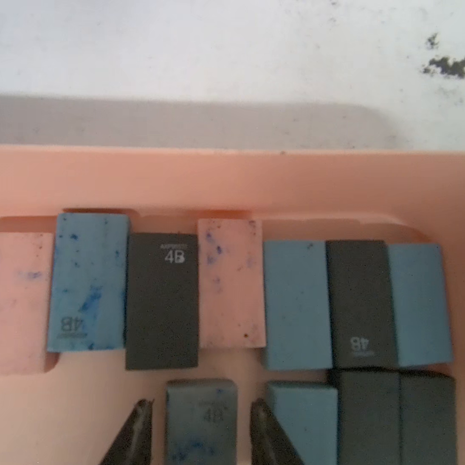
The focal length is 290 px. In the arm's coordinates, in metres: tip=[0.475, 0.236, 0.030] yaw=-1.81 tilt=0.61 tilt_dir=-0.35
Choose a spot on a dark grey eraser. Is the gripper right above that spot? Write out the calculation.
Dark grey eraser: pixel (201, 441)
Going straight down, the gripper lands at: (203, 415)
Gap right in the picture ≈ -0.001 m
Gap up in the picture ≈ -0.006 m
Picture right, in the arm's axes = (cos(yaw), sin(yaw)) = (cos(-1.81), sin(-1.81)) = (-0.237, -0.972)
Picture up, in the arm's axes = (-sin(yaw), cos(yaw)) = (0.972, -0.237)
Move = gap right * picture right + gap up * picture up = -0.001 * (-0.237, -0.972) + (-0.006) * (0.972, -0.237) = (-0.006, 0.002) m
Goal = tip + move = (0.475, 0.236) + (-0.006, 0.002) = (0.469, 0.238) m
Distance to move = sqrt((-0.006)^2 + 0.002^2) = 0.006 m
Lined up (within 0.02 m)? 0.006 < 0.02, so yes
